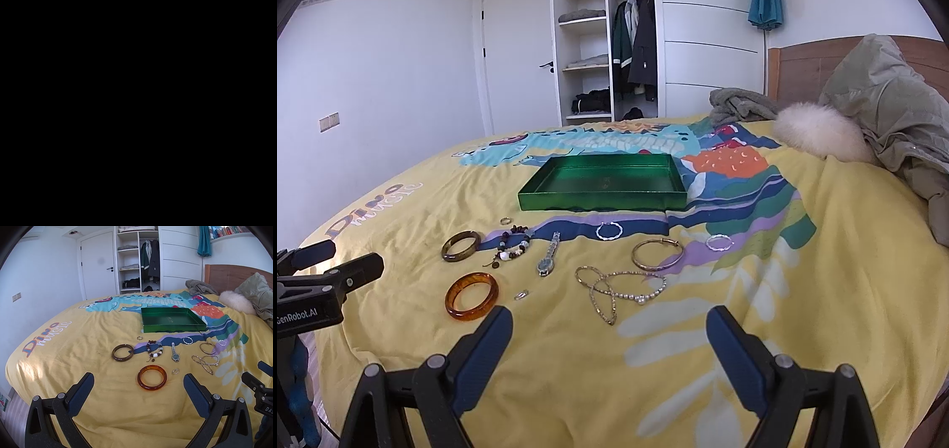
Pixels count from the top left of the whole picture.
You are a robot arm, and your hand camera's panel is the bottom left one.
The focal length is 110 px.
[INFO] range the spot at pixel column 176, row 383 to the spot at pixel column 199, row 287 (m): 0.97
[INFO] 3D dist the spot at pixel column 121, row 317 to the spot at pixel column 91, row 294 (m): 2.23
[INFO] the spot at pixel column 121, row 317 distance from viewpoint (m): 0.56
[INFO] distance between the spot at pixel column 137, row 343 and the spot at pixel column 104, row 316 (m): 0.33
[INFO] the spot at pixel column 104, row 316 vs the spot at pixel column 176, row 383 nearer: spot at pixel column 176, row 383
[INFO] depth of the spot at pixel column 199, row 287 (m): 0.79
[INFO] the spot at pixel column 176, row 422 observed depth (m): 0.16
[INFO] distance from camera to the spot at pixel column 91, row 294 (m): 2.22
